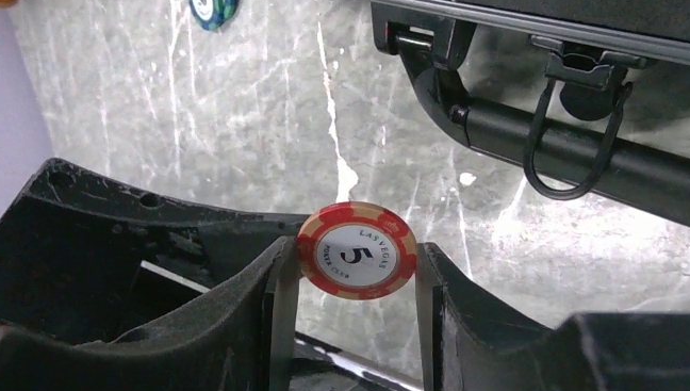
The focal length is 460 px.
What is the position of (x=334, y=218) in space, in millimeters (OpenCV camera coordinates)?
(-3, 7, 142)

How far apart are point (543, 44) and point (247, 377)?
0.385 feet

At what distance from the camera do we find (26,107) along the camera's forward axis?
23.63 inches

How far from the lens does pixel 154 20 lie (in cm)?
36.4

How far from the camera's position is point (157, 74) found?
15.18 inches

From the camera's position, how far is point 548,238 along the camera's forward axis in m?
0.201

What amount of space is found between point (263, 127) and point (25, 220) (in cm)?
16.1

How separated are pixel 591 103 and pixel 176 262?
0.168m

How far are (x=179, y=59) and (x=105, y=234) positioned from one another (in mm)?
213

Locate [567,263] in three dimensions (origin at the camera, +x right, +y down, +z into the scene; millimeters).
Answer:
(99, 30, 199)

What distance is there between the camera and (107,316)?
0.185 metres

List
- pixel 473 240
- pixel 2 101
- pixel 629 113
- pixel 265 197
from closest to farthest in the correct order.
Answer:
pixel 629 113
pixel 473 240
pixel 265 197
pixel 2 101

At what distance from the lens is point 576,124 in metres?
0.166

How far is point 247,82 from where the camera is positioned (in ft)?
1.021

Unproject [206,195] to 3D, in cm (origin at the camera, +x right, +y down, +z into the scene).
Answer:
(-11.4, 0.0, 39.2)

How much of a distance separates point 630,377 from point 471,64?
0.619ft

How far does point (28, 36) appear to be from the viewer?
55.5 cm

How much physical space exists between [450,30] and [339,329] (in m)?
0.233

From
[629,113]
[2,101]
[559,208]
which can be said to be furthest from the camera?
[2,101]

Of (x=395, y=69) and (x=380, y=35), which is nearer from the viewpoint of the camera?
(x=380, y=35)

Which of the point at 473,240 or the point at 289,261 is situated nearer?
the point at 289,261

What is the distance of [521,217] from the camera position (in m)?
0.208
